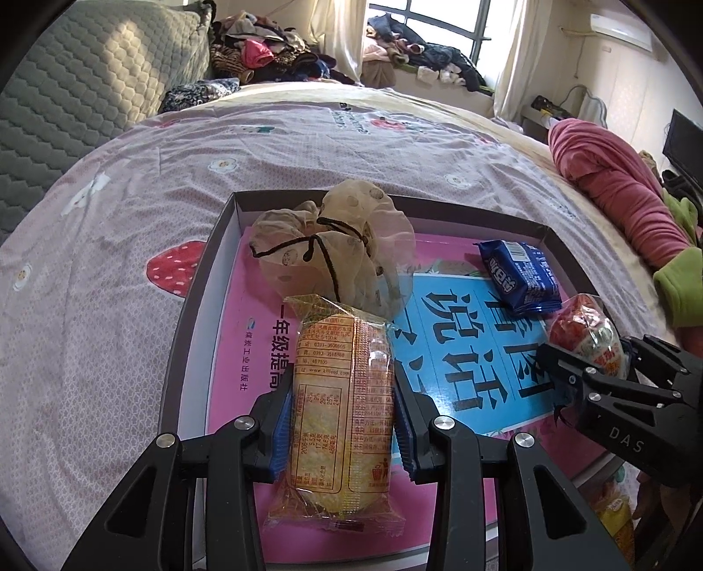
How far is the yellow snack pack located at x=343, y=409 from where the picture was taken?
I'd say 3.6 in.

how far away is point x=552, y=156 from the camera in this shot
It's 23.7 in away.

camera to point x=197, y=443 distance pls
It's roughly 2.7 in from the lens.

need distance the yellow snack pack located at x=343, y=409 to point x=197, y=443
Just about 2.1 in.

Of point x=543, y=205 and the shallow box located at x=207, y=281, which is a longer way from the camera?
Probably point x=543, y=205.

